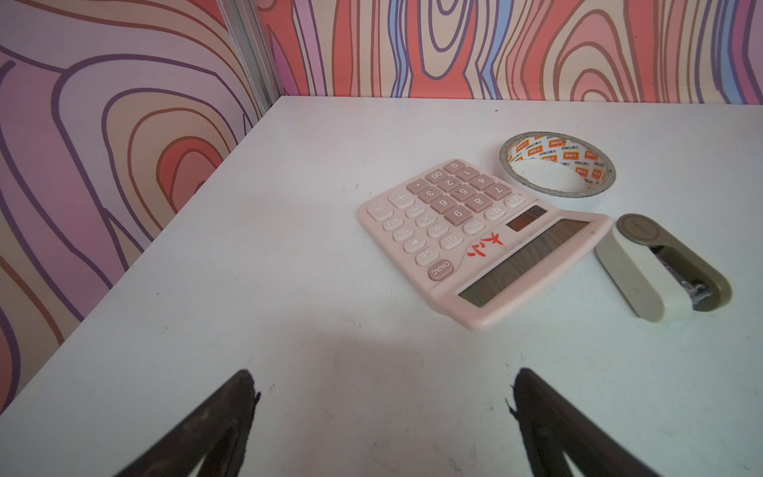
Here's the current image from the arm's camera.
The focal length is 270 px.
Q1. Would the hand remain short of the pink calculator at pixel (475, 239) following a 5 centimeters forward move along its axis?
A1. Yes.

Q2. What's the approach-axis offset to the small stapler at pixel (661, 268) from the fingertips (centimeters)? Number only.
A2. 7.6

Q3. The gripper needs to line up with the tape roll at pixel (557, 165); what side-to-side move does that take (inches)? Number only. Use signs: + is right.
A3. +6.8

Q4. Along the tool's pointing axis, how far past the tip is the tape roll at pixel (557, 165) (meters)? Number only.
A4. 0.198

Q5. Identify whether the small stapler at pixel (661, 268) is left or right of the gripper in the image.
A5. right

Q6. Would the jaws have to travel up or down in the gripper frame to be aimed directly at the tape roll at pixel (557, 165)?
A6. up

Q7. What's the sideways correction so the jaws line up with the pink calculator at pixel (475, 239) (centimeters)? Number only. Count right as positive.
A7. +6.5

